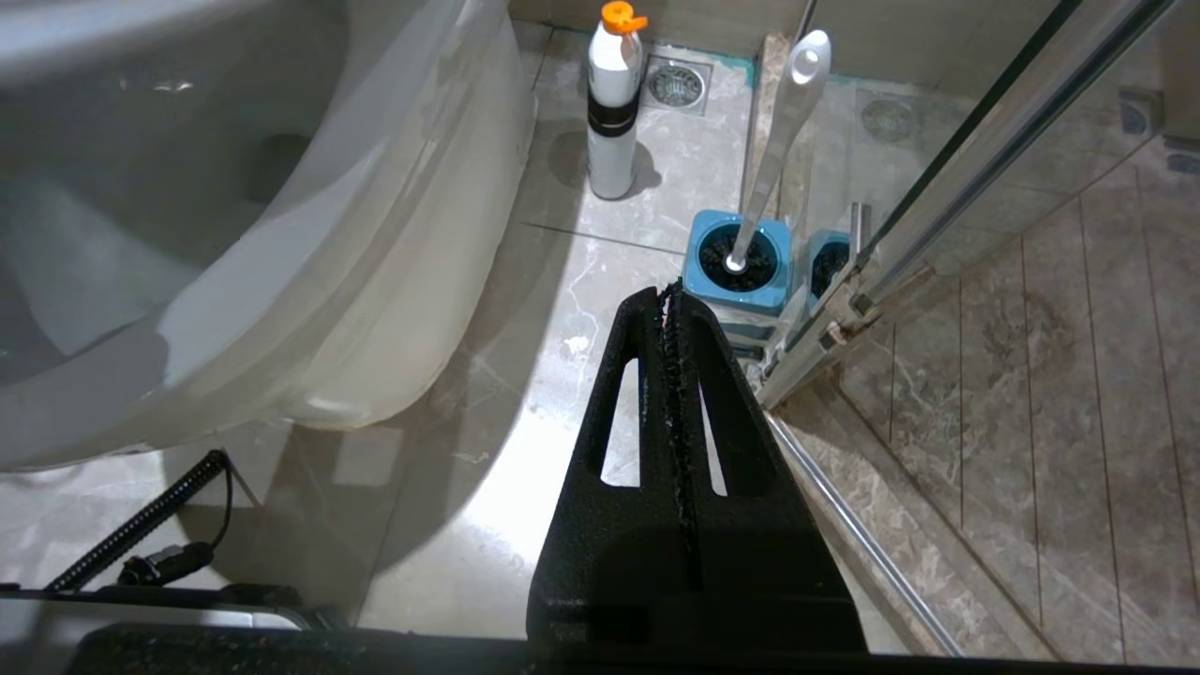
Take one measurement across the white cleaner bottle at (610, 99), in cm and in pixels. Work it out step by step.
Real size ≈ 5.8 cm
Edges: (587, 98), (639, 102)
Size in pixels = √((639 − 587)² + (102 − 98)²) = 52 px
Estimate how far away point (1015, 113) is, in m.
0.249
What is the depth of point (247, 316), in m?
0.322
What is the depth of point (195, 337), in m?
0.313
